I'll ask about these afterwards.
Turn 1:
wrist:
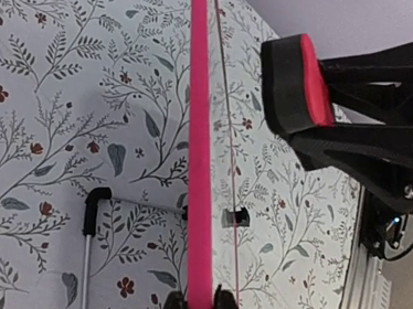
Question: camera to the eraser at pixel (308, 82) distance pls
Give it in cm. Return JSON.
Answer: {"result_cm": 12.9}

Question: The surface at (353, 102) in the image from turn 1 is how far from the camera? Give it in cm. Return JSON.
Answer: {"result_cm": 17.3}

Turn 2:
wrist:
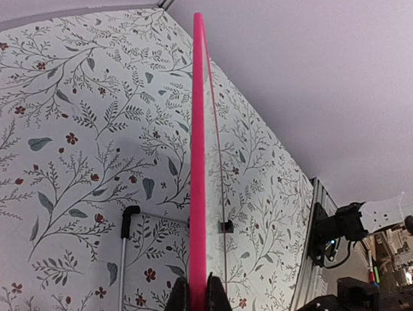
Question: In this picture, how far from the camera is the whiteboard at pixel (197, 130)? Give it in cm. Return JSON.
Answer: {"result_cm": 12.2}

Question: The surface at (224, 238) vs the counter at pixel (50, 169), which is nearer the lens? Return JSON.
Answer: {"result": "counter at pixel (50, 169)"}

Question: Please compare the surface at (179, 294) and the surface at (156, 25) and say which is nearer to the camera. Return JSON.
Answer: {"result": "surface at (179, 294)"}

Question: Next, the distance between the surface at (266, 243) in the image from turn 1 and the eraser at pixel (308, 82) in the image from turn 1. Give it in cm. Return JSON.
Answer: {"result_cm": 33.1}

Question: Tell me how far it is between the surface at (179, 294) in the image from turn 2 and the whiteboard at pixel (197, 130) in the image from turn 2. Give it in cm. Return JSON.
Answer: {"result_cm": 7.4}

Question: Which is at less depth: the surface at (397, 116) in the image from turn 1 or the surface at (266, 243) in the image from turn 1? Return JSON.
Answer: {"result": "surface at (397, 116) in the image from turn 1"}

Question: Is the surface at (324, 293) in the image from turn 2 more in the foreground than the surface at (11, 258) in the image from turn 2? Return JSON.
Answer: {"result": false}

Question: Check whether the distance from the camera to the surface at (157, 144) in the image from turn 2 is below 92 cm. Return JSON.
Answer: {"result": true}

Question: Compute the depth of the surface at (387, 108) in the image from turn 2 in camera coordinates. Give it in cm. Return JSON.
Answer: {"result_cm": 58.5}

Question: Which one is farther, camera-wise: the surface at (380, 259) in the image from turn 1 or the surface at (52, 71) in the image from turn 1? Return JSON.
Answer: {"result": "surface at (380, 259) in the image from turn 1"}

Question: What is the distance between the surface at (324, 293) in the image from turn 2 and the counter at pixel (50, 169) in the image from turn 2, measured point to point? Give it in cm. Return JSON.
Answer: {"result_cm": 62.6}

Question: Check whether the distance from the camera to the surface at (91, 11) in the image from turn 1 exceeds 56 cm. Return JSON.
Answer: {"result": false}

